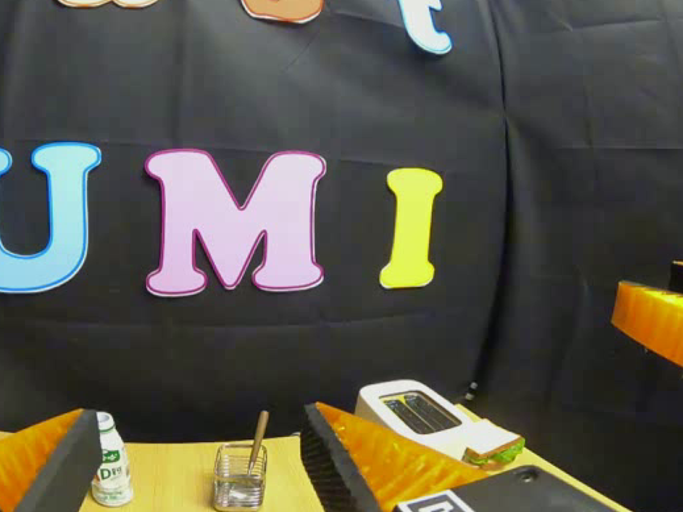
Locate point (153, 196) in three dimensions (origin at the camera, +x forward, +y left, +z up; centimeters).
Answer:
(68.1, 32.9, 11.9)

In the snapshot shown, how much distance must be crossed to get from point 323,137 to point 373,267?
1.048ft

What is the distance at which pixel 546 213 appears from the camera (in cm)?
101.0

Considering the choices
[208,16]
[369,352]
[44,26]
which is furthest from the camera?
[369,352]

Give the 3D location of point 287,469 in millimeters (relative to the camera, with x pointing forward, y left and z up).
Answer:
(651, 59, -421)

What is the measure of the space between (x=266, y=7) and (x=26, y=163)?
623mm

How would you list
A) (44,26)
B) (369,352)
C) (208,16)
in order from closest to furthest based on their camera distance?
1. (44,26)
2. (208,16)
3. (369,352)

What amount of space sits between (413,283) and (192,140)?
58.0 cm

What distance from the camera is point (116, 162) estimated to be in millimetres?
644

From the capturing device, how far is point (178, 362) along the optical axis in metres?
0.73

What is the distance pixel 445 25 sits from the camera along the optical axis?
3.202ft

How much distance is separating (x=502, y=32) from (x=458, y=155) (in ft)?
1.76

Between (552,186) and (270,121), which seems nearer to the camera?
(270,121)

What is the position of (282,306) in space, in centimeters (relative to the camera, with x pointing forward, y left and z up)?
(81.2, 11.2, -11.1)

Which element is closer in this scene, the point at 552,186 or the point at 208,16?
the point at 208,16

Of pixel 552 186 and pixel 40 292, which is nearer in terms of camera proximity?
pixel 40 292

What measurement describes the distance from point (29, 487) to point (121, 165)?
706mm

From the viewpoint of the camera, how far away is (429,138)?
0.94 metres

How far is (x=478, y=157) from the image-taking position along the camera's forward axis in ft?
3.33

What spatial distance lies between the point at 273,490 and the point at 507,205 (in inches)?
36.26

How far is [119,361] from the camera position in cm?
67.6

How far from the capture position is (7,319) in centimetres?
57.1

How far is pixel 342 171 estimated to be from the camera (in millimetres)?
847
